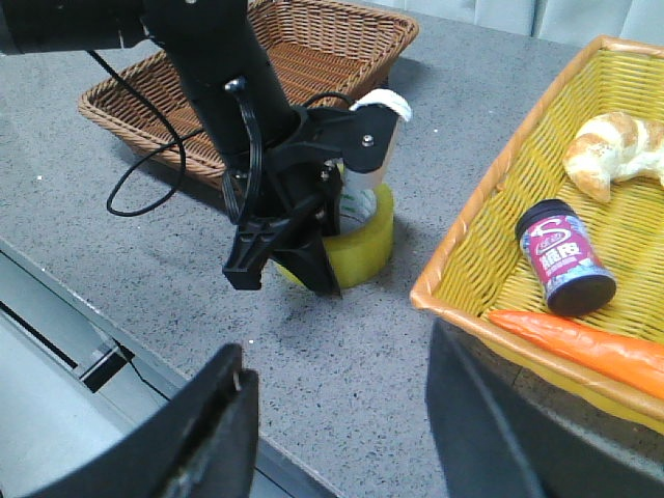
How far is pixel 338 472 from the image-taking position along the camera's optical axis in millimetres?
322

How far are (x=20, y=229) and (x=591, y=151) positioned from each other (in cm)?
53.5

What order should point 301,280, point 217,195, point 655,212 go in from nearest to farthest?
point 301,280
point 655,212
point 217,195

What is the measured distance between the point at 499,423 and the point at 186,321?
36.6 centimetres

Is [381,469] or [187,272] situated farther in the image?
[187,272]

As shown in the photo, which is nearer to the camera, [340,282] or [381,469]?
[381,469]

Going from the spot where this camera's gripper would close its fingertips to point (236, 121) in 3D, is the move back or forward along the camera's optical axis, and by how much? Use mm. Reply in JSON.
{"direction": "forward", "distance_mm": 191}

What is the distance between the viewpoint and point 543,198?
452 mm

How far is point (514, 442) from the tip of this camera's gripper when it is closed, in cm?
5.0

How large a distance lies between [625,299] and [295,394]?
25.5 cm

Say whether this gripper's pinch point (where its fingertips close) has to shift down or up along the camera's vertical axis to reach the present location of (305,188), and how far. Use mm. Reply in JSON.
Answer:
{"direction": "up", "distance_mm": 64}

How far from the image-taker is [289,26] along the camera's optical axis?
2.313ft

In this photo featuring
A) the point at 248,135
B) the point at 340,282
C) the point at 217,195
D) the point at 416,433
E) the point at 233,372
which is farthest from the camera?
the point at 217,195

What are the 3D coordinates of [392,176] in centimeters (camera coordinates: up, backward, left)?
(6.1, -51.9, -6.5)

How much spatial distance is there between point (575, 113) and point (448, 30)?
11.95 inches

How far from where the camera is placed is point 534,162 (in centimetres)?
45.4

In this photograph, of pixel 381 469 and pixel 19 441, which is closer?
pixel 381 469

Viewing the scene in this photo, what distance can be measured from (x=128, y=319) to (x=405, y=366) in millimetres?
226

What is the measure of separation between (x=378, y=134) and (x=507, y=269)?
17.4 cm

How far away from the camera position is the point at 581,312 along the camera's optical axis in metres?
0.37

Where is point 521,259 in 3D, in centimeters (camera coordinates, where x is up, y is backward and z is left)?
(-1.9, -41.9, -15.7)

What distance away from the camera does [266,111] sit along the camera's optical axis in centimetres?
30.6

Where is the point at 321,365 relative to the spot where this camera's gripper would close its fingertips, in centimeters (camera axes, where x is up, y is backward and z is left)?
(-6.2, -25.8, 0.9)

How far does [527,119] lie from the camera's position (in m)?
0.46

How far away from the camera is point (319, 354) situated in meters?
0.38

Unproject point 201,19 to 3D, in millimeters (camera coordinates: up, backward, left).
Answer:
(112, -266, 66)

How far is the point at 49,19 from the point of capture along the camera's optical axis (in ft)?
0.83
